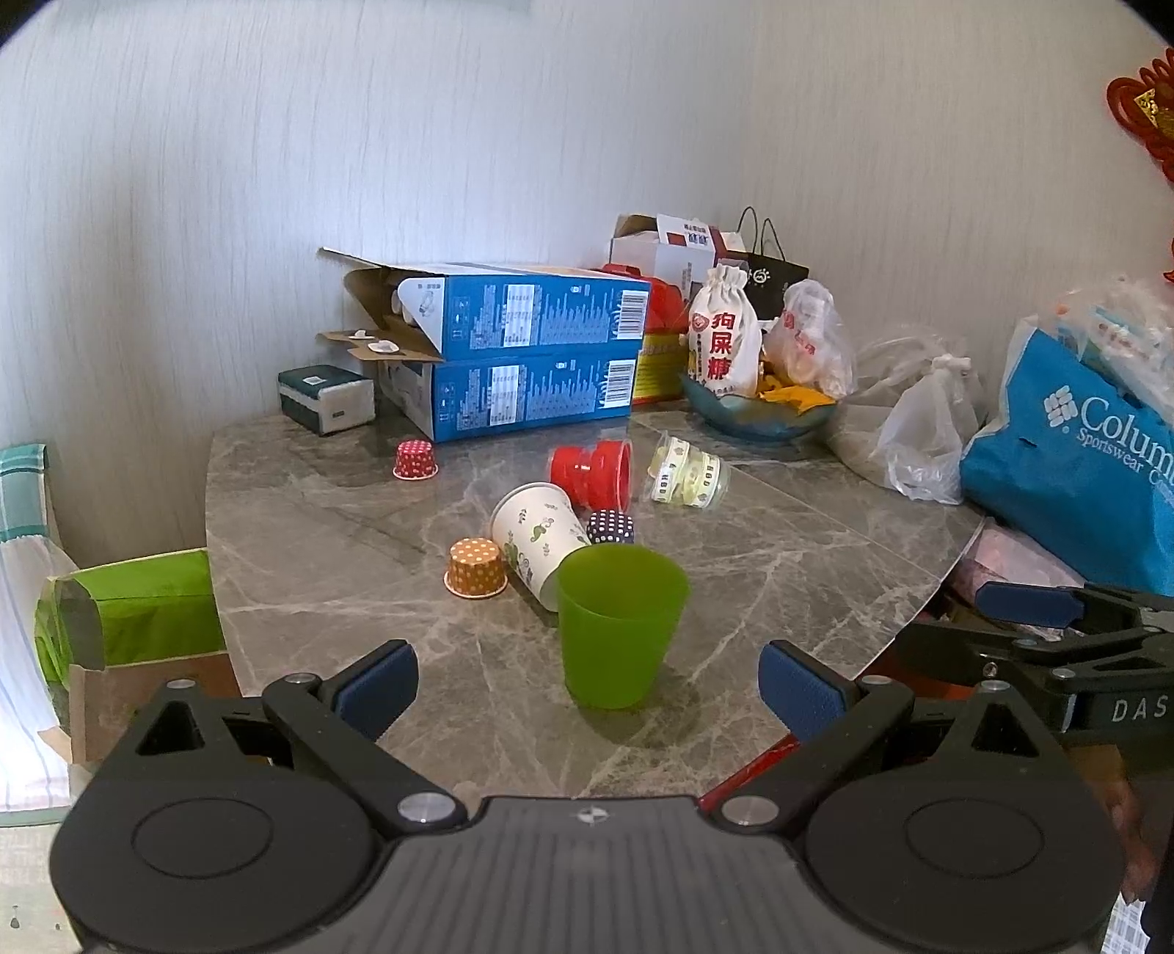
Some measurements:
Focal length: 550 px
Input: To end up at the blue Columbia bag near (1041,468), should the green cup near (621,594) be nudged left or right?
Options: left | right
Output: right
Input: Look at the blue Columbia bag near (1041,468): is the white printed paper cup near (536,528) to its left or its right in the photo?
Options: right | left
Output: left
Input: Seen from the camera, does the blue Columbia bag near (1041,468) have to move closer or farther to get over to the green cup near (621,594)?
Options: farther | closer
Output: closer
